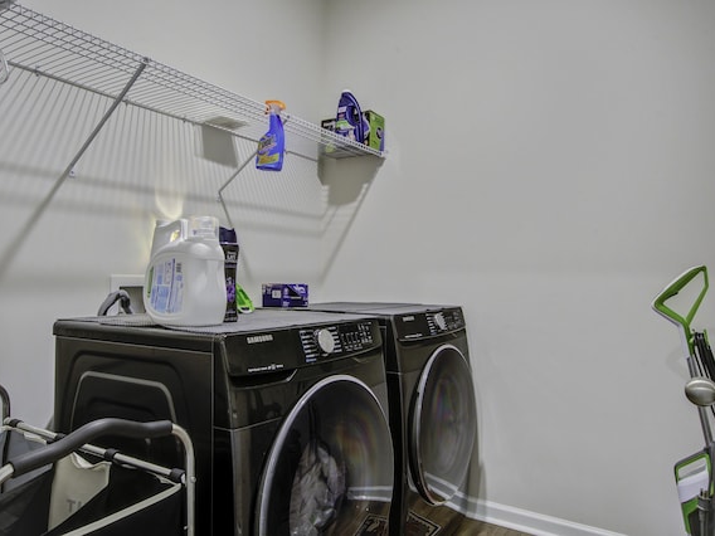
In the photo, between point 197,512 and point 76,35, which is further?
point 76,35

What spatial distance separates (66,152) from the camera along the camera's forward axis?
1511 mm

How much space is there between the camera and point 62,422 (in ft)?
4.31

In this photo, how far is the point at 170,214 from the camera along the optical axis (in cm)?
183

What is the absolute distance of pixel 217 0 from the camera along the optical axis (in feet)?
6.59

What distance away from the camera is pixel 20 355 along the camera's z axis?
1407 mm

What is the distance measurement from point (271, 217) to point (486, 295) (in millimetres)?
1033

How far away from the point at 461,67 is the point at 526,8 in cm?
34

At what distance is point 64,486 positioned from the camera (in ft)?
3.32

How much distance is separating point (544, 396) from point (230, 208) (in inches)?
59.2

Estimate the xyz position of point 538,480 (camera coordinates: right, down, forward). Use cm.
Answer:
(74, 86, 203)

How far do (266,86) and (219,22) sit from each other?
33 centimetres

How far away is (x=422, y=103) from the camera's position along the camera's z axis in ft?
7.63

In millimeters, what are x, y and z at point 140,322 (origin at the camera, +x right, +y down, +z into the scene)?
(-574, 145, 1315)

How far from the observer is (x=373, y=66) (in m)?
2.47

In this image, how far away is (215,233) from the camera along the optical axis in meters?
1.32

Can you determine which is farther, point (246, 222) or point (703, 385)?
point (246, 222)

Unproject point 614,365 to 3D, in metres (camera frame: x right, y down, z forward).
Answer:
(0.97, 0.37, 1.88)

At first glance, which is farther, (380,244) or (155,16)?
(380,244)

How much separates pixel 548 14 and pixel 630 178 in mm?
755

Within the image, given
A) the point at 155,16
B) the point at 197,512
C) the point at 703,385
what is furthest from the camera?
the point at 155,16

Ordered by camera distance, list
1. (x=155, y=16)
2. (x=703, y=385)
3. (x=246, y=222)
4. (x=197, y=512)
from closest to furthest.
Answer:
(x=703, y=385), (x=197, y=512), (x=155, y=16), (x=246, y=222)

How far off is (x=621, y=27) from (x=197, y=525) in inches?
84.5
